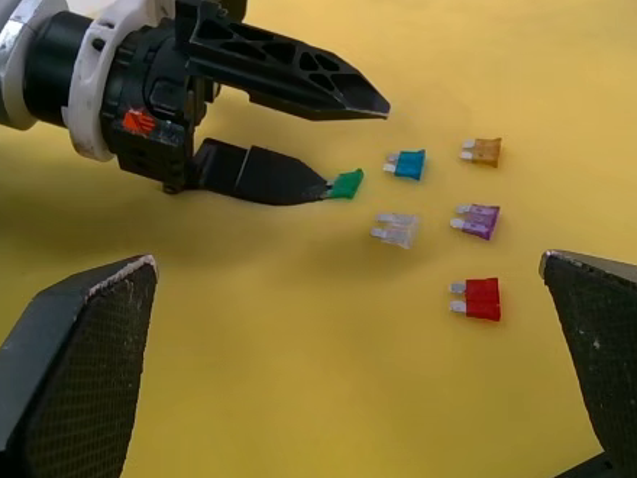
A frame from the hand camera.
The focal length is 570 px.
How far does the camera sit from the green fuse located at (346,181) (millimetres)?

roughly 281 mm

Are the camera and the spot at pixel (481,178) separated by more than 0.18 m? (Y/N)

Y

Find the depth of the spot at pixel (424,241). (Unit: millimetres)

roughly 254 mm

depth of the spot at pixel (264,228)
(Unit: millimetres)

roughly 263 mm

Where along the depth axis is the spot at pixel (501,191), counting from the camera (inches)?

roughly 10.7 in

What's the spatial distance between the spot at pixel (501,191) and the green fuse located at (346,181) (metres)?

roughly 0.074 m

